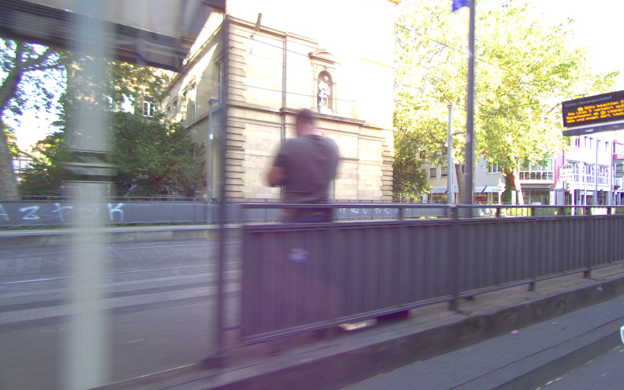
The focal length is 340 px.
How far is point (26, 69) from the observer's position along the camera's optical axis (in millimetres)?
1586

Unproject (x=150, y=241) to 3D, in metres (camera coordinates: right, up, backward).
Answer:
(-4.37, -1.20, -9.14)

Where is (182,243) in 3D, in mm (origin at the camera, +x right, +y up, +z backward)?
(-3416, -1231, -8901)

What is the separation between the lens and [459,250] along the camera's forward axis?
3.26 m

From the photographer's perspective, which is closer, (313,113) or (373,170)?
(313,113)

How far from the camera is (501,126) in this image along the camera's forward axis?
99.0ft

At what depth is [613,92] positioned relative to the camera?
7.28 m

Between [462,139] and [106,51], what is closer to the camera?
[106,51]

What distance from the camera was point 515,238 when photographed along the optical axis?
3820 mm

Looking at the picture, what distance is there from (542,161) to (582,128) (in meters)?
35.3

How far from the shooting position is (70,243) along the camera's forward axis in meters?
8.58

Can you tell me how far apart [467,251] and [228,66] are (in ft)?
9.06

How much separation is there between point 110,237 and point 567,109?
11.9 meters

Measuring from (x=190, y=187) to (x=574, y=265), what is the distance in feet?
73.7

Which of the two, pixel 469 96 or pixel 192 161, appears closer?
pixel 469 96

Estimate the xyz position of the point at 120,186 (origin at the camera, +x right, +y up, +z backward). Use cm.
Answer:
(-1155, 49, -2036)

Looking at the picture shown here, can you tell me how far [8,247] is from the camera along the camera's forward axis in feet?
25.7

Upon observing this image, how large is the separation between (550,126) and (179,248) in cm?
3494

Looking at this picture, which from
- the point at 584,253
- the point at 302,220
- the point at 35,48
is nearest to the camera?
the point at 35,48

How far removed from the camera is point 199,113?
871 inches

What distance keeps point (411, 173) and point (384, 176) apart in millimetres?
14142

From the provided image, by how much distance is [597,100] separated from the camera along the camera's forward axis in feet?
24.5

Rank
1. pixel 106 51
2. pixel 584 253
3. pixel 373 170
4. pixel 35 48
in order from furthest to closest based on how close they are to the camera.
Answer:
pixel 373 170 > pixel 584 253 > pixel 106 51 > pixel 35 48
